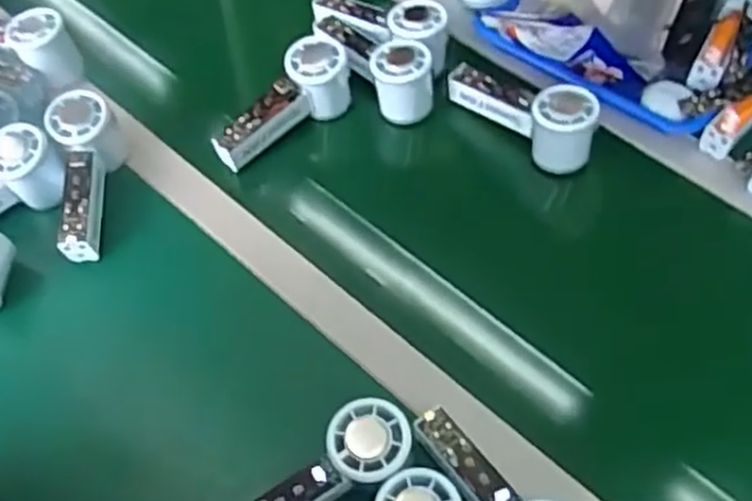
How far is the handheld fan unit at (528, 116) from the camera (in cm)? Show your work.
Edges: (448, 97), (598, 126)
True size ≈ 14.3 cm
Apparent size = √((598 - 448)² + (126 - 97)²) = 153 px
Focal length ≈ 720 px
Depth = focal length · true size / apparent size = 720 · 14.3 / 153 = 67.3 cm
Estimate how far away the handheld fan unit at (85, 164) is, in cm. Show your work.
Edges: (79, 86), (97, 262)
True size ≈ 15.9 cm
Apparent size = √((97 - 79)² + (262 - 86)²) = 177 px
Depth = focal length · true size / apparent size = 720 · 15.9 / 177 = 64.7 cm
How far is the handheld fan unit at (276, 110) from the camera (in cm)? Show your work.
Edges: (342, 46), (234, 173)
True size ≈ 16.0 cm
Apparent size = √((342 - 234)² + (173 - 46)²) = 167 px
Depth = focal length · true size / apparent size = 720 · 16.0 / 167 = 69.0 cm
